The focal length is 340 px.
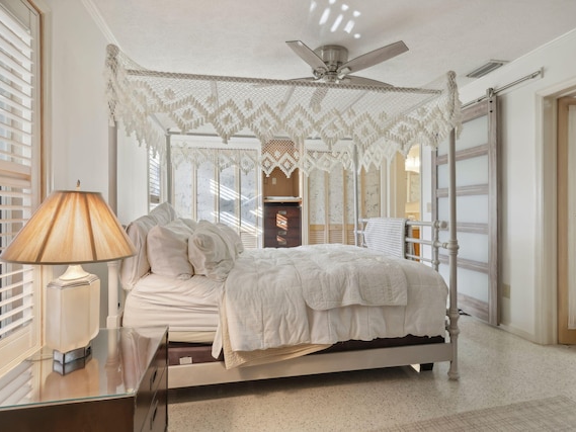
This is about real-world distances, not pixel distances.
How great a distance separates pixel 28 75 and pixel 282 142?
2738 mm

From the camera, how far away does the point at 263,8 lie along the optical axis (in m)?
2.23

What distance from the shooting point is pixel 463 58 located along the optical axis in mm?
3026

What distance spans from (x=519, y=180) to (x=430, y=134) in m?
1.25

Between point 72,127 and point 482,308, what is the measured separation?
13.0 feet

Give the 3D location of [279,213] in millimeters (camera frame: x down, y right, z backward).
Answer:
(-33, -135, -5593)

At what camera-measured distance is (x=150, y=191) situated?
14.3 ft

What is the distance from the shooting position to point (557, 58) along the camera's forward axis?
2.78 m

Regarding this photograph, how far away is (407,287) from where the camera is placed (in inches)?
88.0

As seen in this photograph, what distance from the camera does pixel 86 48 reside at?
2267mm

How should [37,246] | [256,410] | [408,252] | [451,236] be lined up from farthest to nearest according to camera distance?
[408,252]
[451,236]
[256,410]
[37,246]

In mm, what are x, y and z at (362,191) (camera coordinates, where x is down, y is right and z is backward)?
(-417, 1286, -5815)

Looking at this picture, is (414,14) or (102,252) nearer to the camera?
(102,252)

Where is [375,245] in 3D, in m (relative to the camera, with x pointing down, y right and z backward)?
(0.30, 0.89, -3.48)

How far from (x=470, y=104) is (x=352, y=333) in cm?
294

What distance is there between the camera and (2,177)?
145 cm

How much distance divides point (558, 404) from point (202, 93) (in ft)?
10.4

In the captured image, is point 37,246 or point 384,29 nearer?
point 37,246

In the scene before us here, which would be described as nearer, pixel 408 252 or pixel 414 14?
pixel 414 14

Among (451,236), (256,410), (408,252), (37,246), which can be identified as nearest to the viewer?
(37,246)

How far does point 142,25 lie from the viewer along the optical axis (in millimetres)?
2445

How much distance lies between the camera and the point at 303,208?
18.2 ft

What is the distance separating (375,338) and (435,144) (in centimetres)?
152
